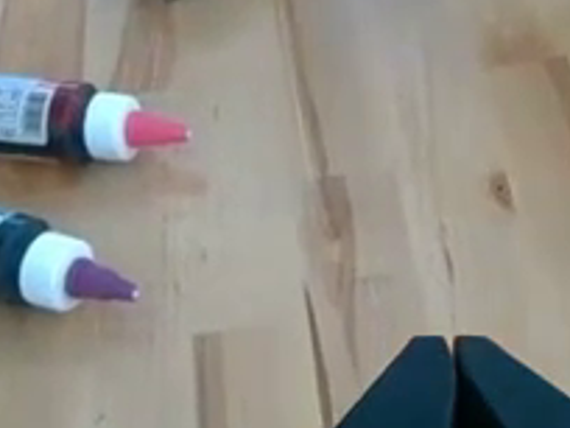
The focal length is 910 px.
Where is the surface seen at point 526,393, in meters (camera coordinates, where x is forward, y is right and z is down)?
(0.086, 0.023, 0.017)

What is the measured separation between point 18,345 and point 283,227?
0.11 metres

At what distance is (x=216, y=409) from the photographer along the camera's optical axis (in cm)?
32.4

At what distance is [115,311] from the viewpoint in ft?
1.16

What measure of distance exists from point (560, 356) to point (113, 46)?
25.3 centimetres

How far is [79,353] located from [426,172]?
0.503 ft

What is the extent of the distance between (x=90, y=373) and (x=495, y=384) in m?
0.27

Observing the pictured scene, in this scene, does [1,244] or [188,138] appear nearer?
[1,244]

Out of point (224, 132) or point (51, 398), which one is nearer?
point (51, 398)

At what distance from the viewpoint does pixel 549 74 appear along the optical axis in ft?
1.30

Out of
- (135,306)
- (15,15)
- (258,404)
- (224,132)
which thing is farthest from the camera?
(15,15)

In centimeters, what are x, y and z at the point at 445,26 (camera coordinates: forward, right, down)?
(42.1, 7.6, -8.8)

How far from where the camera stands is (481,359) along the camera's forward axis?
3.76 inches

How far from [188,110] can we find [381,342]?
0.474 feet

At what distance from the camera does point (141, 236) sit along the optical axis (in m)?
0.37

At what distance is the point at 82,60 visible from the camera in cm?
43.8

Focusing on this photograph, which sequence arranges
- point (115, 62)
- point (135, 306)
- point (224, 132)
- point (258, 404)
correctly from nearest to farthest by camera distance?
1. point (258, 404)
2. point (135, 306)
3. point (224, 132)
4. point (115, 62)

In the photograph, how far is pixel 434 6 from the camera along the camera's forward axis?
42.9 cm

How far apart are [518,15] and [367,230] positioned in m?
0.14

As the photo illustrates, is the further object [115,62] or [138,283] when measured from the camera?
[115,62]

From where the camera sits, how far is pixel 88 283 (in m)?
0.34

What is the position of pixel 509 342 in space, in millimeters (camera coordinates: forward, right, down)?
(323, 82, 47)

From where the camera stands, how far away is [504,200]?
36.0 cm
